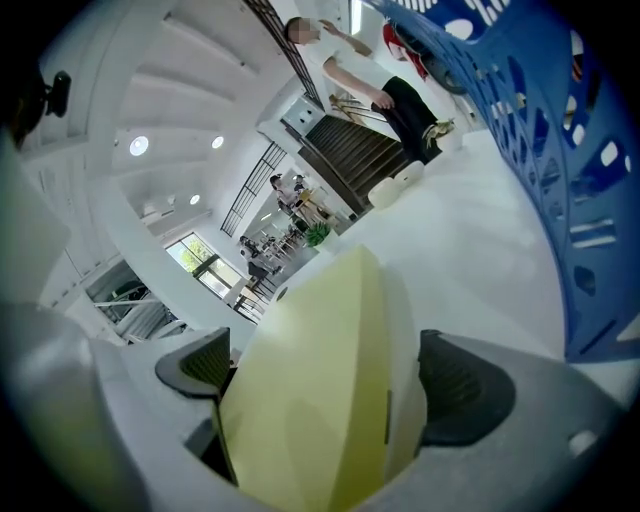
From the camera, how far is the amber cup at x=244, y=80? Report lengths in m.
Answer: not in the image
